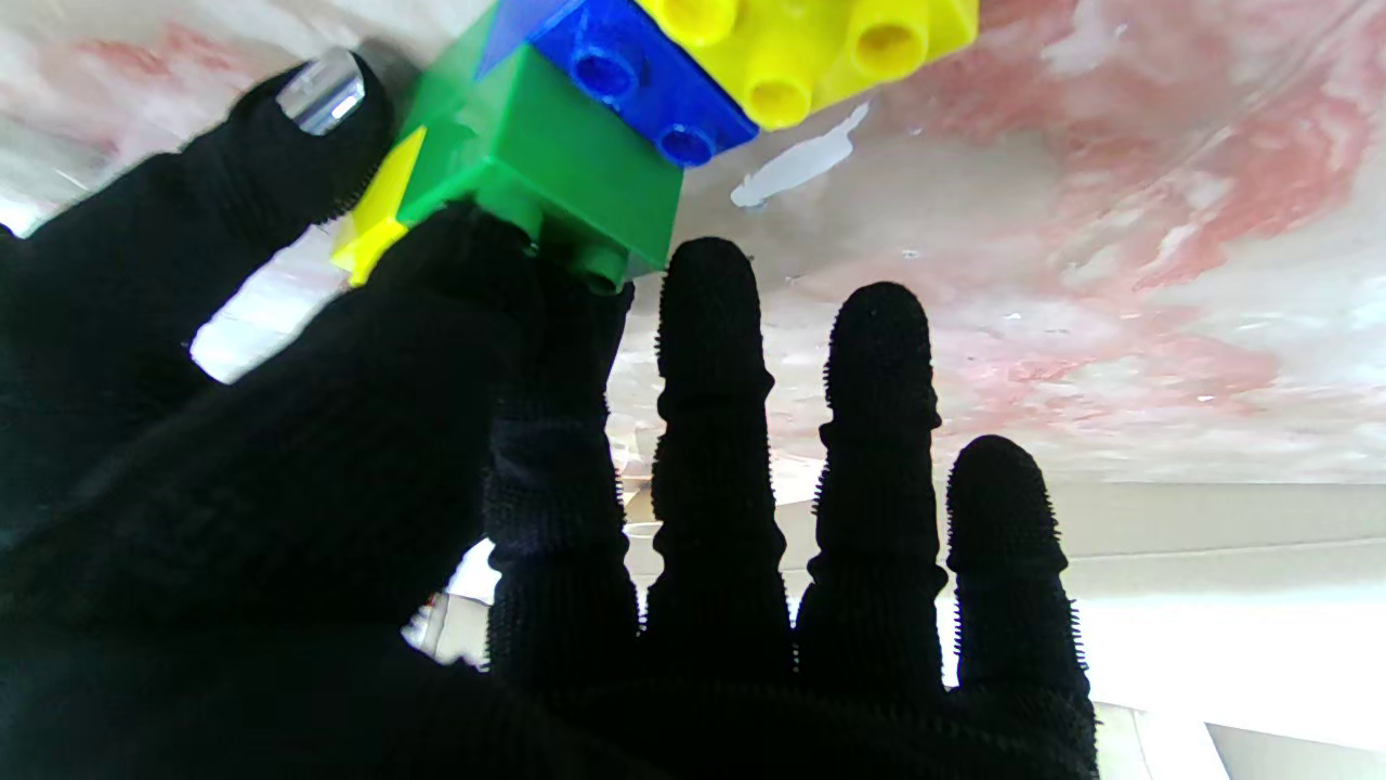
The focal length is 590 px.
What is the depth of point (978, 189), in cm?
13.1
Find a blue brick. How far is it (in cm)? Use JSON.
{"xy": [599, 39], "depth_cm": 8.0}
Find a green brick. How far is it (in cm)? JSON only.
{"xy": [532, 150], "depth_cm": 8.4}
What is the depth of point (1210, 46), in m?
0.091
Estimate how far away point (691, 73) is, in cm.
8.5
